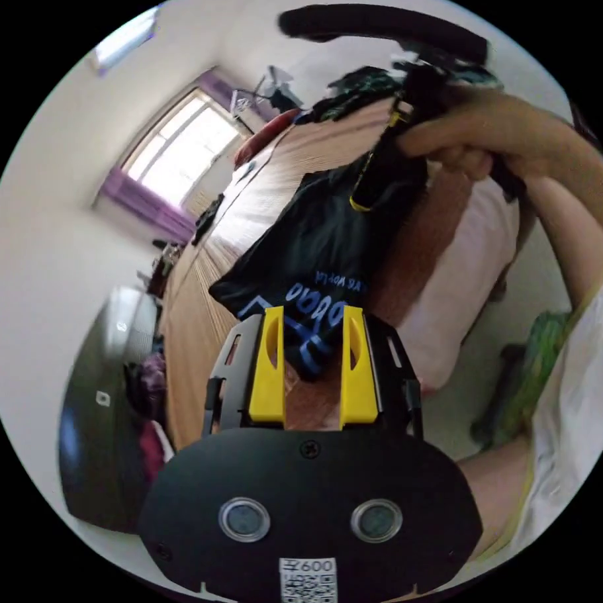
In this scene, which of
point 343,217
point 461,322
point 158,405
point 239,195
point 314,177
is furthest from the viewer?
point 239,195

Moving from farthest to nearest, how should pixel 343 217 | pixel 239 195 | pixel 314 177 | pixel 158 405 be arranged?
pixel 239 195 → pixel 158 405 → pixel 314 177 → pixel 343 217

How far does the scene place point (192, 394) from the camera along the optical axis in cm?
49.7

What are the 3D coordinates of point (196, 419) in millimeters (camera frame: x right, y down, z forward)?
(-312, 337, 430)

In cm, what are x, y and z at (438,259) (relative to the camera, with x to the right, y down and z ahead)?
(17.8, -5.7, 20.1)

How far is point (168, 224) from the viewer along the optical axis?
3767 mm

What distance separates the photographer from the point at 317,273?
290 mm

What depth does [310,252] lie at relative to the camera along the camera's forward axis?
0.323m

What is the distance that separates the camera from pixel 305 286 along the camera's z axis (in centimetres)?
29.8

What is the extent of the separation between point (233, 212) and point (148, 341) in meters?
1.443

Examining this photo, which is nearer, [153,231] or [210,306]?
[210,306]

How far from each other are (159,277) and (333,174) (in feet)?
9.387

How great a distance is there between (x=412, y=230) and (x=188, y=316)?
0.886 meters

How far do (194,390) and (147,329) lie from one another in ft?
5.351

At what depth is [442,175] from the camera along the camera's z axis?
8.98 inches

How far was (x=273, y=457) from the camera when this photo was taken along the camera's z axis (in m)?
0.043

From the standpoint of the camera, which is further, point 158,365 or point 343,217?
point 158,365

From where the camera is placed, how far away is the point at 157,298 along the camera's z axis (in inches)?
86.27

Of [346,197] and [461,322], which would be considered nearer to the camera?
[461,322]

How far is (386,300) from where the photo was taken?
0.745 ft

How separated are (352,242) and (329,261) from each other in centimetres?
4.4

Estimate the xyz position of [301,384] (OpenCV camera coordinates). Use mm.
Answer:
(-1, 124, 262)

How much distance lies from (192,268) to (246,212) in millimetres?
574
